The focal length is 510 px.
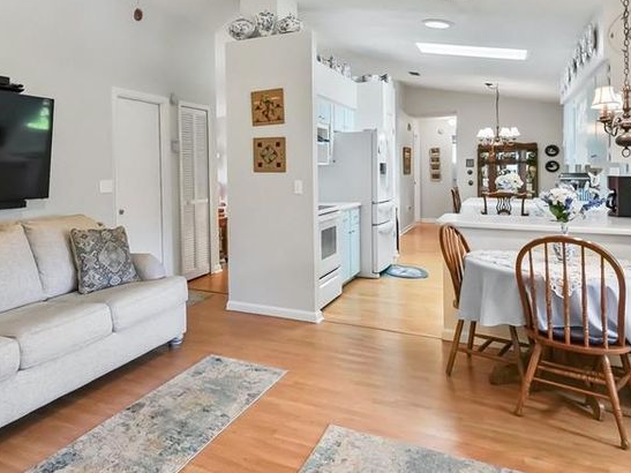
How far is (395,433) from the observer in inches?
106

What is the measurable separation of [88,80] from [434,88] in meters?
8.19

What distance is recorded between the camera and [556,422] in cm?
291

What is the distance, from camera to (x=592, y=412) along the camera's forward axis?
9.93 ft

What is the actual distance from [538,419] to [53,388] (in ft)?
8.20

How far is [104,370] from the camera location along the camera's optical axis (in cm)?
291

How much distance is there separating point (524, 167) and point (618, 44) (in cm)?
694

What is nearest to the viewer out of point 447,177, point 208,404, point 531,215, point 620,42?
point 208,404

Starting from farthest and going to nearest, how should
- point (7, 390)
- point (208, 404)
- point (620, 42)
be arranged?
point (620, 42) > point (208, 404) > point (7, 390)

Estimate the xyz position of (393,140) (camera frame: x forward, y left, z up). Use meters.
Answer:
(7.55, -1.07, 1.41)

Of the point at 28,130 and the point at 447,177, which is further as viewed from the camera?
the point at 447,177

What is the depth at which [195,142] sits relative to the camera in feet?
18.3

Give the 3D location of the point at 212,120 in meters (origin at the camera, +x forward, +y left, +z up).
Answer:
(5.86, 1.24, 1.39)

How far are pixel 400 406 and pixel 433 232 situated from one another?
7718mm

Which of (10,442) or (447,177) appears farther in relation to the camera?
(447,177)

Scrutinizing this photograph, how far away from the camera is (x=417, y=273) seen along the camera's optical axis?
6.43 meters

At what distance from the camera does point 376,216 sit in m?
6.08

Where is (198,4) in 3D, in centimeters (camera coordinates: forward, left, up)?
(490, 120, 240)

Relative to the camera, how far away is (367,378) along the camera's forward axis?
3316 mm

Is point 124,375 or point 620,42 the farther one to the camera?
point 620,42

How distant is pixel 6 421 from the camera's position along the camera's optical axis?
2295mm

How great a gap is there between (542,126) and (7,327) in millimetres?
10235

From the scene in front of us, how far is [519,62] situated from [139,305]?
220 inches
